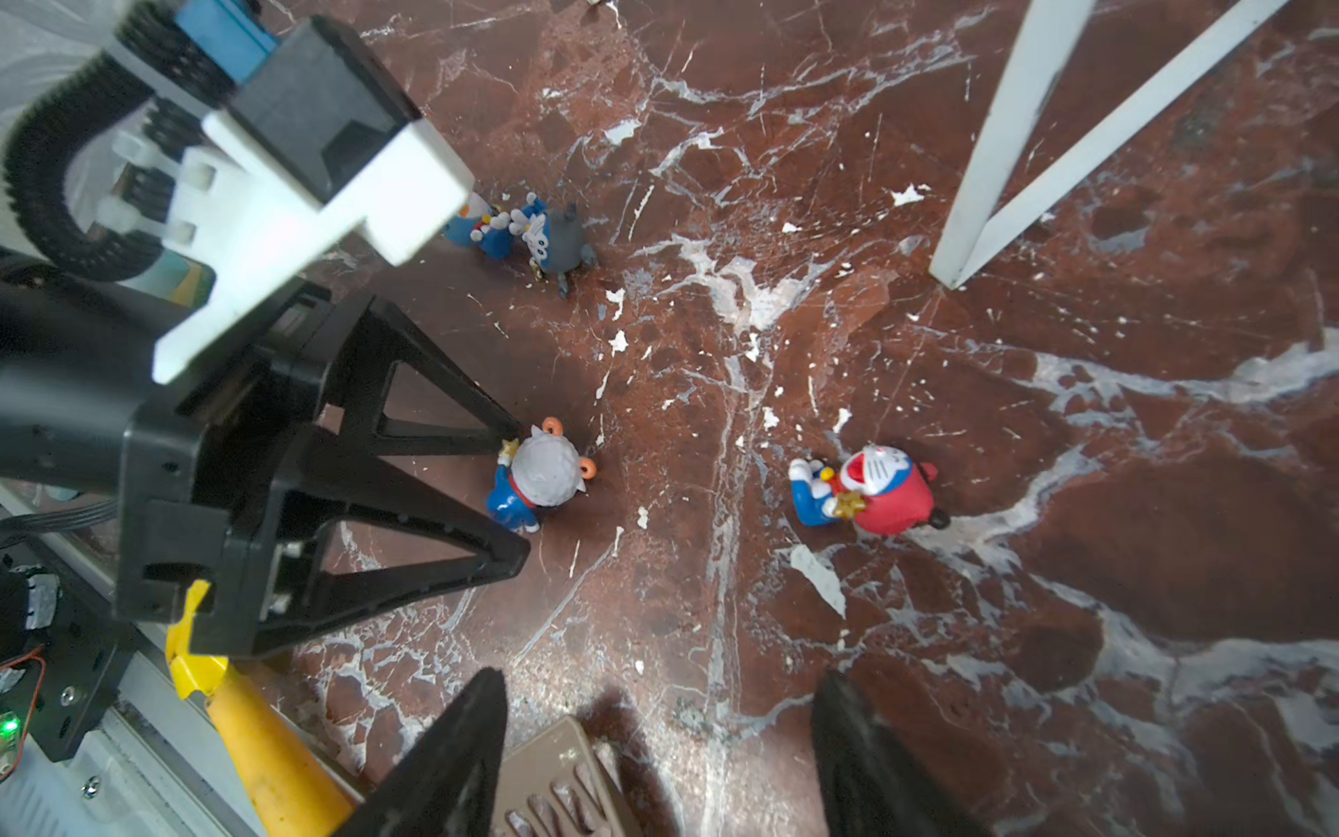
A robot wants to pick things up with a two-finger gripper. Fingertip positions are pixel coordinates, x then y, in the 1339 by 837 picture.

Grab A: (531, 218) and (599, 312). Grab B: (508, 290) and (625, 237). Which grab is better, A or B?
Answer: B

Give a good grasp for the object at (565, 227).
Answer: [[528, 295], [607, 222]]

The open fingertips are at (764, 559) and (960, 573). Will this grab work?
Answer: No

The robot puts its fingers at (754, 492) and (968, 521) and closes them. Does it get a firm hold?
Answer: Yes

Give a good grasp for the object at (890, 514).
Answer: [[850, 426], [858, 568]]

